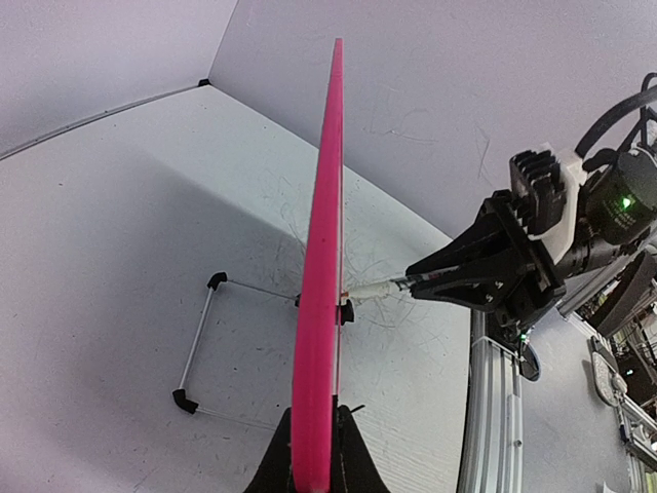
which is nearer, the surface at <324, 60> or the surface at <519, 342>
the surface at <519, 342>
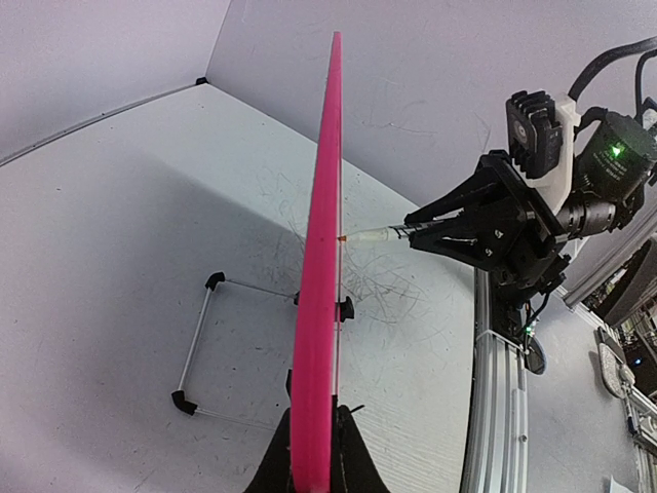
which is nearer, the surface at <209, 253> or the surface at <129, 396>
the surface at <129, 396>
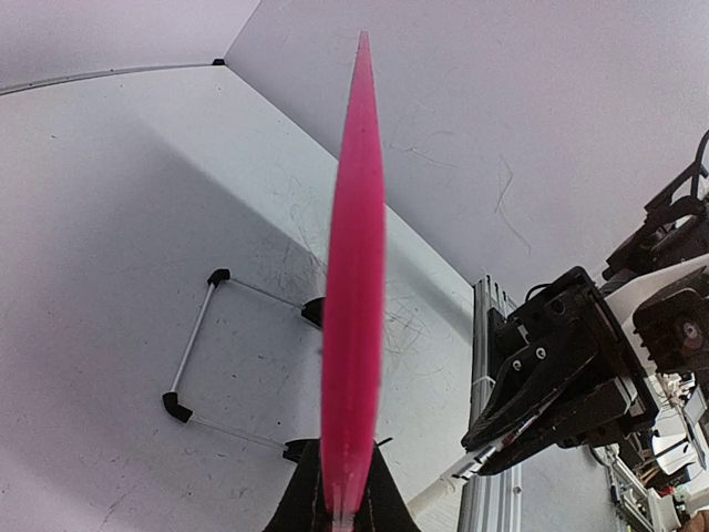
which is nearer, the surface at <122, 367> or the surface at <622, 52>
the surface at <122, 367>
